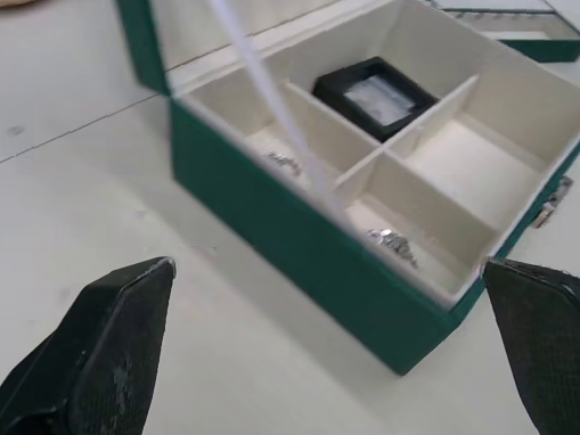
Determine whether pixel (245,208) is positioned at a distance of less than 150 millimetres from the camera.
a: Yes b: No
b
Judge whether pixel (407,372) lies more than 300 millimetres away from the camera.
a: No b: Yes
a
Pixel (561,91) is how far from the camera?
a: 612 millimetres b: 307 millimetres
b
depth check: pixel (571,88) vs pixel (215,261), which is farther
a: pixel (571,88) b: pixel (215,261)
a
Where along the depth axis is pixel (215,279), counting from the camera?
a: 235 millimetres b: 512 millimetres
a
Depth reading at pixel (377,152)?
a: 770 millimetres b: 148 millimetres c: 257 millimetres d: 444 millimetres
c
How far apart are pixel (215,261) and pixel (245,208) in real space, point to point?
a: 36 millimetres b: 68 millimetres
a
